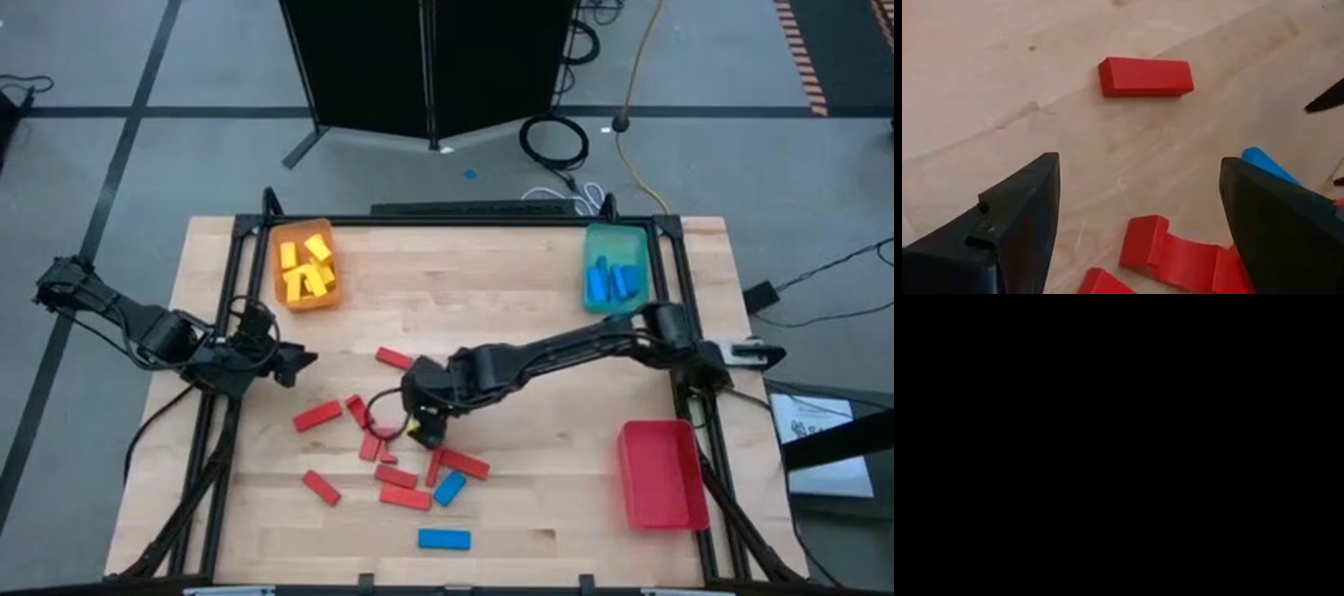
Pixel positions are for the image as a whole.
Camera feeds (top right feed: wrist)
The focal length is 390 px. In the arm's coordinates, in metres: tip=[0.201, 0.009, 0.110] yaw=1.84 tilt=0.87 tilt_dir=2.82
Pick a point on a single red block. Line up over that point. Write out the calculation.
Single red block: at (1147, 75)
Spot straight below the gripper: (997, 210)
Gap right in the image ≈ 0.096 m
Gap up in the image ≈ 0.098 m
Image right, in the arm's axes = (cos(yaw), sin(yaw)) = (cos(1.84), sin(1.84)) = (-0.266, 0.964)
Image up, in the arm's axes = (-sin(yaw), cos(yaw)) = (-0.964, -0.266)
Move = gap right × image right + gap up × image up = 0.096 × (-0.266, 0.964) + 0.098 × (-0.964, -0.266) = (-0.120, 0.066) m
Goal = tip + move = (0.201, 0.009) + (-0.120, 0.066) = (0.081, 0.075) m
Length of the move = √((-0.120)² + 0.066²) = 0.137 m
Lined up to begin with (within 0.02 m)? 0.137 ≥ 0.02, so no
